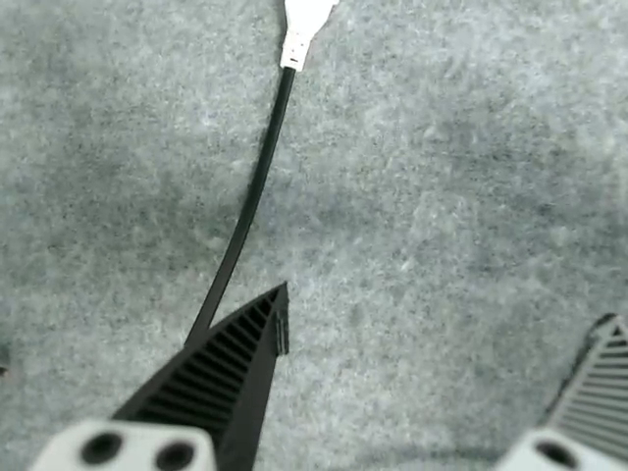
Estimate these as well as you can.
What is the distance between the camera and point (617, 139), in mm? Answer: 184
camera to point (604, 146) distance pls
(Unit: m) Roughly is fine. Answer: 0.18
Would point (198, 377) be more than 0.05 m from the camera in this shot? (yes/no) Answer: Yes.
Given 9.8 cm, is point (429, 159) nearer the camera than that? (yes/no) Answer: No.
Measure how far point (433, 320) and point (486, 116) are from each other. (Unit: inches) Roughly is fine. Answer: 3
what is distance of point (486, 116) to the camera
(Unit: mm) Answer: 188
